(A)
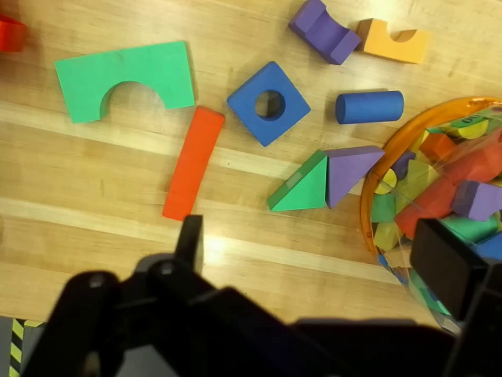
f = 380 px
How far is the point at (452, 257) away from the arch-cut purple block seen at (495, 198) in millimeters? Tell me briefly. Close to 302 millimeters.
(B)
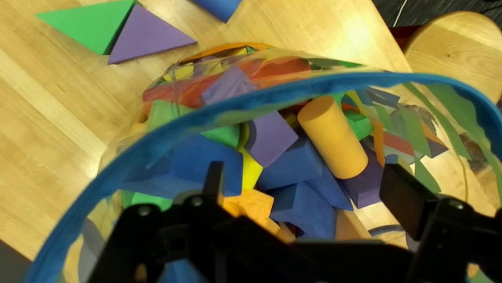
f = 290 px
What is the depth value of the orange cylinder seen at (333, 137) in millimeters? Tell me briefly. Looks like 256 millimeters.
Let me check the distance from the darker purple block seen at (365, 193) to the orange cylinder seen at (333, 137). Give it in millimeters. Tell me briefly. Roughly 77 millimeters in a straight line.
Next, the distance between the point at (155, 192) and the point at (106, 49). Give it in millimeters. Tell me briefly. Estimated: 191 millimeters.
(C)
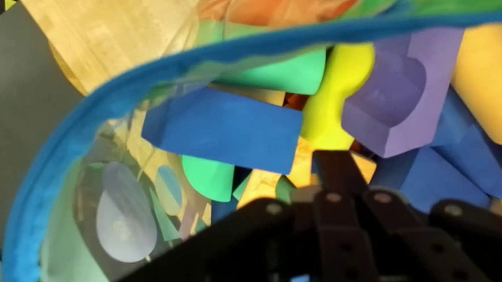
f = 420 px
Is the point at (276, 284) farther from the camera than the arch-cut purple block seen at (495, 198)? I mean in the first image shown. yes
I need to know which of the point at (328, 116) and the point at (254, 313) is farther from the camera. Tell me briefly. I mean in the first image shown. Farther: the point at (328, 116)
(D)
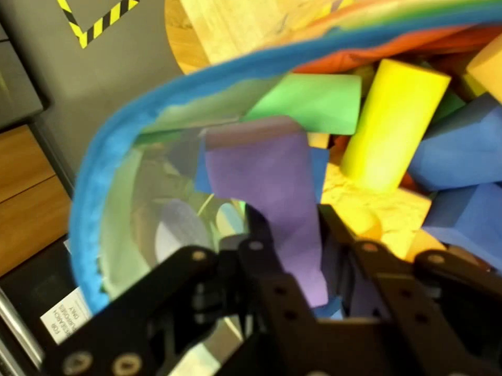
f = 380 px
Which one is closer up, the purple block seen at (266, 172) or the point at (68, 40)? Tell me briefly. The purple block seen at (266, 172) is in front.
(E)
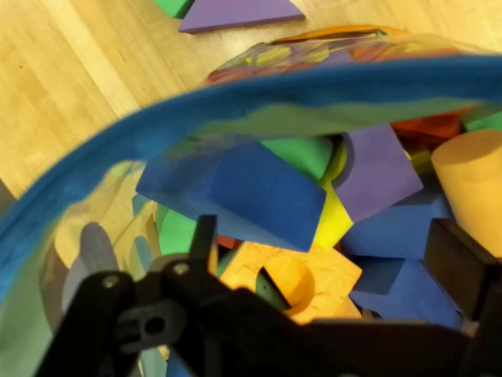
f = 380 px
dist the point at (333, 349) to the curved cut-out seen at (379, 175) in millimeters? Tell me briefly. 115 millimeters
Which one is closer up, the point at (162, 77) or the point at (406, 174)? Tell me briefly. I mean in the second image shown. The point at (406, 174) is closest.
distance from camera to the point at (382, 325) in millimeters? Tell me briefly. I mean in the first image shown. 95 millimeters or so.
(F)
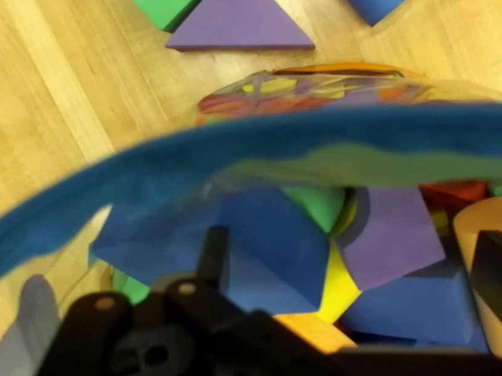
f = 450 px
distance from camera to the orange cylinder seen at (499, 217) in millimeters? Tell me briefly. That's 196 millimeters.
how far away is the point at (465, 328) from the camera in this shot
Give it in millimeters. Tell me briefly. Roughly 216 millimeters from the viewpoint.
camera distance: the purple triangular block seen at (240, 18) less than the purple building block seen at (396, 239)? no
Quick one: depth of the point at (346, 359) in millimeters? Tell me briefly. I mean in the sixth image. The camera is 89 millimeters from the point at (346, 359).
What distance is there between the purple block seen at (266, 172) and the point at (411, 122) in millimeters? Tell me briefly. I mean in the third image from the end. Looks like 118 millimeters.
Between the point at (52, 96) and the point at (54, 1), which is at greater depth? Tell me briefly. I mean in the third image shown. The point at (52, 96) is further away.
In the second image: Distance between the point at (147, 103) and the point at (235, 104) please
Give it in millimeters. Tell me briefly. Just about 181 millimeters.
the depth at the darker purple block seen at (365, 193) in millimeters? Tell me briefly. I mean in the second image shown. Roughly 290 millimeters.
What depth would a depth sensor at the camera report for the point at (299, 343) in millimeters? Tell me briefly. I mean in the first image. That's 77 millimeters.
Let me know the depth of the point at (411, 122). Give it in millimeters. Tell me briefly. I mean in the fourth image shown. 228 millimeters, roughly.
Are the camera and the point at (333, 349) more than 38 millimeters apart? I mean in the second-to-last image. yes
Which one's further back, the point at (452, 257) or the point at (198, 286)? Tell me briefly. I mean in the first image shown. It would be the point at (452, 257).
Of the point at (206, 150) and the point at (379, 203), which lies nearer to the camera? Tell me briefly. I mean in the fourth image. Closer: the point at (206, 150)
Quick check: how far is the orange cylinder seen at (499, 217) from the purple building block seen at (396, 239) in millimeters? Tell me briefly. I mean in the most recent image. ~59 millimeters
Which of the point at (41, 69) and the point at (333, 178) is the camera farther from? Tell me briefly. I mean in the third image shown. It would be the point at (41, 69).
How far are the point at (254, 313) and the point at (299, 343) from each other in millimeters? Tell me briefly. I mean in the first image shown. Somewhere around 15 millimeters.
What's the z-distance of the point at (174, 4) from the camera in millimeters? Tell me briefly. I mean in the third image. 399 millimeters.
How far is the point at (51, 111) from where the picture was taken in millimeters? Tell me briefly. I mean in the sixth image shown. The depth is 379 millimeters.
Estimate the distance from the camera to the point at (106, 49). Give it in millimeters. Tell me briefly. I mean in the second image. 321 millimeters from the camera.
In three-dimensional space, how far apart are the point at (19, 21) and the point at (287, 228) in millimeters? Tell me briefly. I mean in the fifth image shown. The distance is about 363 millimeters.
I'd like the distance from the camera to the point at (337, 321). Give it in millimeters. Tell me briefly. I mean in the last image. Approximately 247 millimeters.
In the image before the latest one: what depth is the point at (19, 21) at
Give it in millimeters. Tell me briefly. I'd estimate 383 millimeters.
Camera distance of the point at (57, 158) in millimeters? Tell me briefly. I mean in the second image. Roughly 379 millimeters from the viewpoint.
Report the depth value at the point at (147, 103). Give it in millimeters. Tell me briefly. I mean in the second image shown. About 256 millimeters.
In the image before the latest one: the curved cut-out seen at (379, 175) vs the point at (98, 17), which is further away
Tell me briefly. The point at (98, 17) is further.
